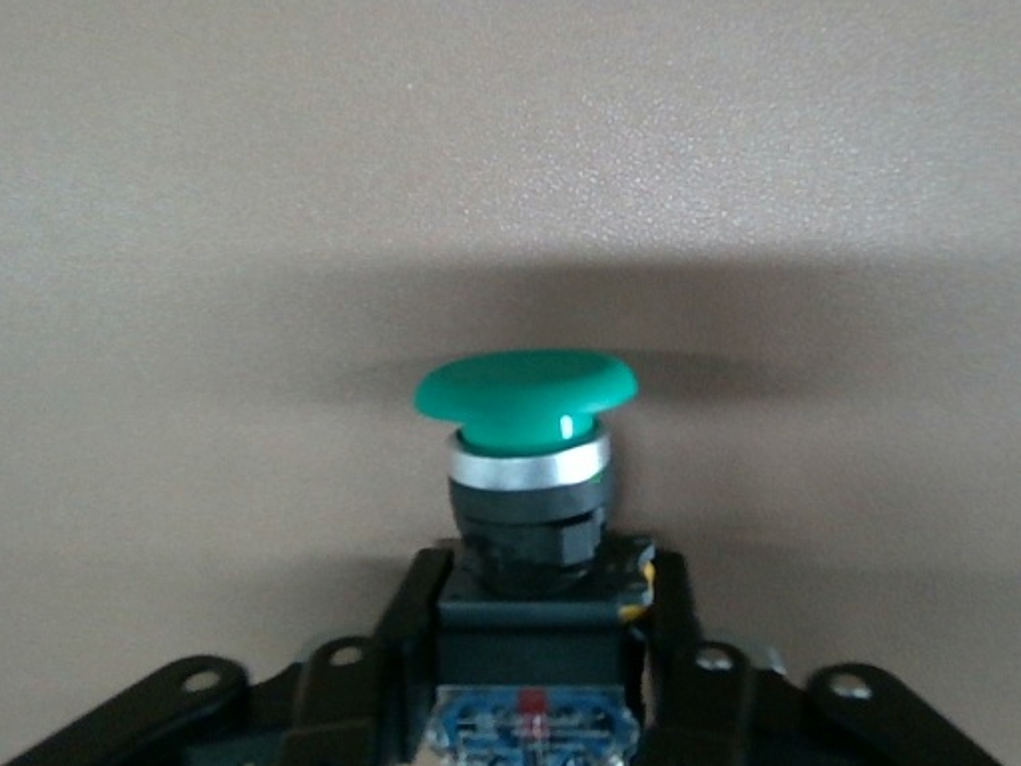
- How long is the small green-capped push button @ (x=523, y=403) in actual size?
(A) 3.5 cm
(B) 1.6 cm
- A
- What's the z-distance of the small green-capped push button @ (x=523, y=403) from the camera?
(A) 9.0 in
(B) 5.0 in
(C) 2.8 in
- B
